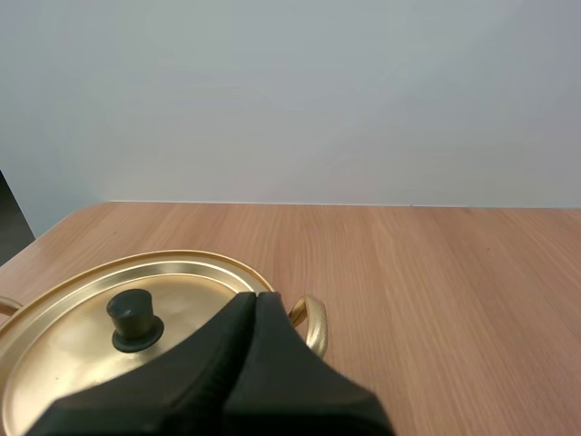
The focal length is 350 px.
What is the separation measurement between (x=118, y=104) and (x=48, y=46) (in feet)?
0.31

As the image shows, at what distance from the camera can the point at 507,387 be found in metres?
0.25

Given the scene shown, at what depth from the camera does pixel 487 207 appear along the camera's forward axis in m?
0.49

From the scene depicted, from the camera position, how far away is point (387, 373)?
26.2cm

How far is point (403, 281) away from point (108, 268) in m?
0.27

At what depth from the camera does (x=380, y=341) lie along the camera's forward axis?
0.29 m

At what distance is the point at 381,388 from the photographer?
25.2 cm

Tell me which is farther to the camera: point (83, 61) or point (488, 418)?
point (83, 61)

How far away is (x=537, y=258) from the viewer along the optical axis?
15.18 inches

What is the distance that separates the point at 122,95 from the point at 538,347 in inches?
20.31

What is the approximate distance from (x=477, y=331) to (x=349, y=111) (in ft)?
0.93

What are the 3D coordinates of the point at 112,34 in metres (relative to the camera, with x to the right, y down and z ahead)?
(-0.215, -0.213, 0.406)

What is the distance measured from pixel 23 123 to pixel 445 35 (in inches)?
21.48

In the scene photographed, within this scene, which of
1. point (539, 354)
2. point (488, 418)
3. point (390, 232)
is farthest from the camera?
point (390, 232)

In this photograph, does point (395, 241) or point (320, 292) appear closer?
point (320, 292)

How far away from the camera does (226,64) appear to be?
416 millimetres

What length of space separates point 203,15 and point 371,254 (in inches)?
12.84

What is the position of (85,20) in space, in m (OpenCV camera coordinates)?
(-0.242, -0.226, 0.401)

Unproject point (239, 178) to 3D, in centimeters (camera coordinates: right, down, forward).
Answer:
(-8.1, -5.4, 49.4)

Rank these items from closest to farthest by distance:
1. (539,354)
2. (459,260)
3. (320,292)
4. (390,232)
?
(539,354) → (320,292) → (459,260) → (390,232)

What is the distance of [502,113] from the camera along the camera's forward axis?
0.43 m

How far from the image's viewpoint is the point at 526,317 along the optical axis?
30.9cm

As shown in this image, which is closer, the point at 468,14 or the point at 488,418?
the point at 488,418
